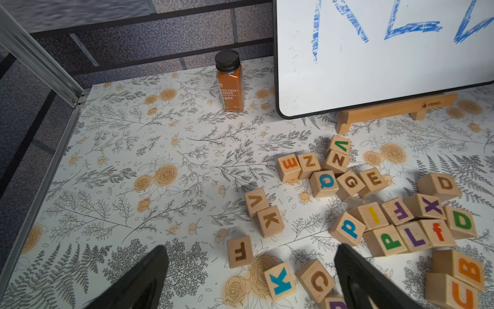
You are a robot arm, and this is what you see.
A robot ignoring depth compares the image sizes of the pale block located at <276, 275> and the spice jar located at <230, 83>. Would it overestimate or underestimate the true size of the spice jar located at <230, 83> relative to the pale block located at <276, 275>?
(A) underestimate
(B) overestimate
A
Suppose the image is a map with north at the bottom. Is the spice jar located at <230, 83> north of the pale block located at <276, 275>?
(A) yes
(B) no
B
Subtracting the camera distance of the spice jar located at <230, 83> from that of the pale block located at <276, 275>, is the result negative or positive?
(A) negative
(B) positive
A
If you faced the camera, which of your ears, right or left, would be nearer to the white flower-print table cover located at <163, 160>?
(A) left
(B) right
B
